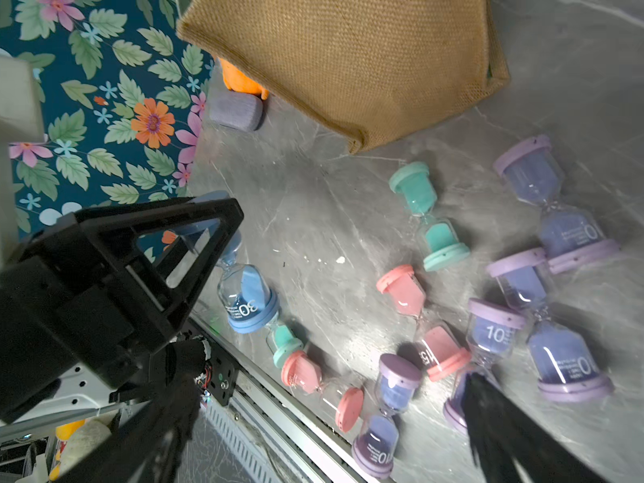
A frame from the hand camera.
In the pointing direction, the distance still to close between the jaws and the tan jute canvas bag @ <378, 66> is 19.7 centimeters.
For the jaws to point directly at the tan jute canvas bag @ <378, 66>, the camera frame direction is up.
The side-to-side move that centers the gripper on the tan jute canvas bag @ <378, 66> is 4.5 centimeters right.
